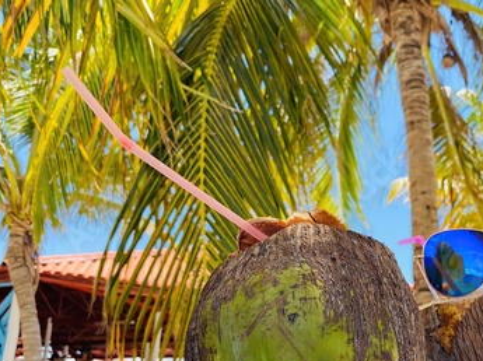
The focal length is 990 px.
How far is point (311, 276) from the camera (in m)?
0.646
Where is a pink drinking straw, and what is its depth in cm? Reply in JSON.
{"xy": [154, 160], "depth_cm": 68.6}
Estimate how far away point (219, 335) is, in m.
0.653
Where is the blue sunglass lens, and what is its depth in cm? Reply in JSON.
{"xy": [459, 260], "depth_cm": 86.9}
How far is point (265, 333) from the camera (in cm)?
63.3
